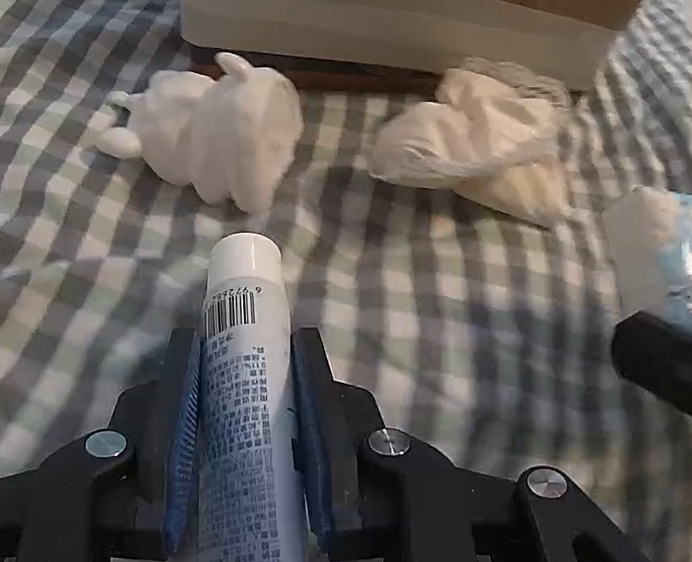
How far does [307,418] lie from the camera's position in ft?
0.312

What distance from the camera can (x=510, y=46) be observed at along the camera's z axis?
0.210m

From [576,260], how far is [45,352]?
0.191 meters

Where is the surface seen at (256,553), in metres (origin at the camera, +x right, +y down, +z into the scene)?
(-0.013, 0.048, 0.083)

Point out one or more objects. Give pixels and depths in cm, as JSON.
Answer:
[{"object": "white tube", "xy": [248, 445], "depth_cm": 9.7}]

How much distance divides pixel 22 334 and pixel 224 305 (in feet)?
0.213

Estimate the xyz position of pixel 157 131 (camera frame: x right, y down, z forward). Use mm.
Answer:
(-66, -52, 171)

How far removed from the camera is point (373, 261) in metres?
0.175

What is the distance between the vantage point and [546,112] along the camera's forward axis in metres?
0.176

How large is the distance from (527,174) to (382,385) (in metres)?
0.106

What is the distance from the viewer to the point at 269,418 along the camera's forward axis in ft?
0.331

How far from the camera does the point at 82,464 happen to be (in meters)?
0.073

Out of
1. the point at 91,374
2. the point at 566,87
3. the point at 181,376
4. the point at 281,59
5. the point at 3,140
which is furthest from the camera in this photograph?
the point at 566,87

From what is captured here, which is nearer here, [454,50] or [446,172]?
[446,172]

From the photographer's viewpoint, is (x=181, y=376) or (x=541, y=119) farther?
(x=541, y=119)

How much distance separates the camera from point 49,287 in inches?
5.48

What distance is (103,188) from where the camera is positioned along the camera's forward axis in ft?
0.550

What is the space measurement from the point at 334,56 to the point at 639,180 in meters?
0.165
